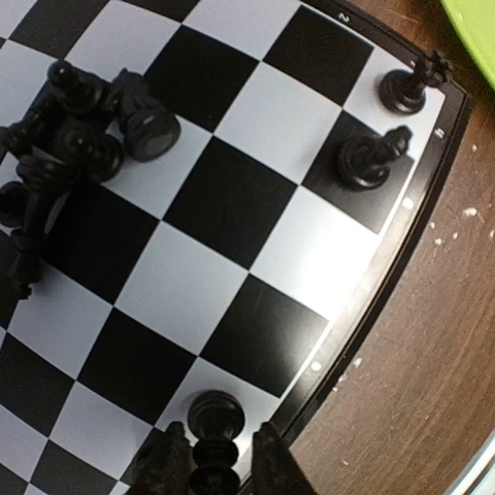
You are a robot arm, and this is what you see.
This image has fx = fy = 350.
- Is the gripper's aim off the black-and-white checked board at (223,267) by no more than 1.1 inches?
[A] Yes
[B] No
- [B]
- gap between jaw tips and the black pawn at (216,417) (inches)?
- 0.3 inches
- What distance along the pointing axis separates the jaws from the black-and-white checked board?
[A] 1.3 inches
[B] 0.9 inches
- [A]
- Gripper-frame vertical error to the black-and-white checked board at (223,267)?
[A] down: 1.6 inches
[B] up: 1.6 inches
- [B]
